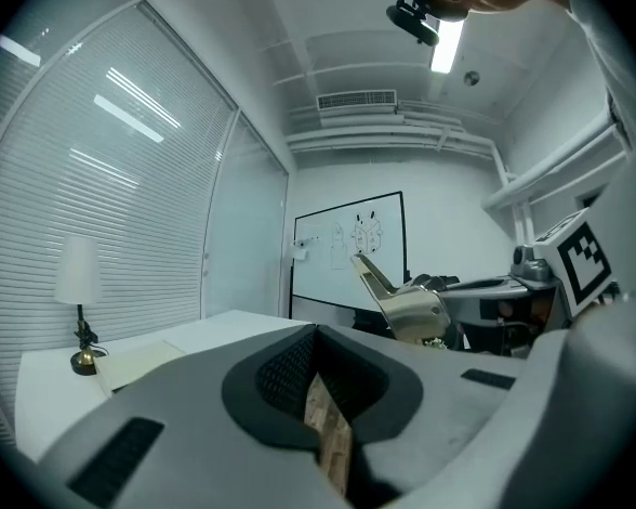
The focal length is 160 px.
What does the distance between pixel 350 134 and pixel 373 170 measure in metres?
0.57

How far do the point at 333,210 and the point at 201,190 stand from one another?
43.36 inches

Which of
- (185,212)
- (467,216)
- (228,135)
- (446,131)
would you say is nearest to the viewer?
(185,212)

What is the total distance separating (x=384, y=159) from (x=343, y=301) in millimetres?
1966

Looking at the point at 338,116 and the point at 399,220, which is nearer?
the point at 399,220

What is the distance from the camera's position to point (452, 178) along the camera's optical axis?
173.7cm

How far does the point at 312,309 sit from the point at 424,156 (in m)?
2.58

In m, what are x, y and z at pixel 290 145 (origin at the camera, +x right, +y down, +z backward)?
(-0.379, -1.494, -1.956)

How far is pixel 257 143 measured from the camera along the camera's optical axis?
134.9 cm

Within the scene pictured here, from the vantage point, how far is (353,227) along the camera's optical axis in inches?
53.27

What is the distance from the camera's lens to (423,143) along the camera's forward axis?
161.9cm

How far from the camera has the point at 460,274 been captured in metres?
1.62

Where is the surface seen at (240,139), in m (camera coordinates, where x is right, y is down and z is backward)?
(-0.653, -0.965, -1.109)

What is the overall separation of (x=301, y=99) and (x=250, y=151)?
54.54 inches

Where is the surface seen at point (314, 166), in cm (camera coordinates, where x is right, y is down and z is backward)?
(-5.4, -130.3, -221.3)

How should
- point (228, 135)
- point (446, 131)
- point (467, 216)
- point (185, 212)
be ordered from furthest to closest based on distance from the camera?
point (467, 216)
point (446, 131)
point (228, 135)
point (185, 212)

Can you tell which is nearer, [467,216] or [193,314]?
[193,314]

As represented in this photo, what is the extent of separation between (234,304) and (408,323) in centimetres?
126.4

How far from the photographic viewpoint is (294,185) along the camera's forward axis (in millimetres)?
2189

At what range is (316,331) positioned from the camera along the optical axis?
4.03 inches

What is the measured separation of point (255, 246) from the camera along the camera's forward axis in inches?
55.86

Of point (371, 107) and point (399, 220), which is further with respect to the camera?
point (371, 107)

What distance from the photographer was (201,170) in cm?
81.0
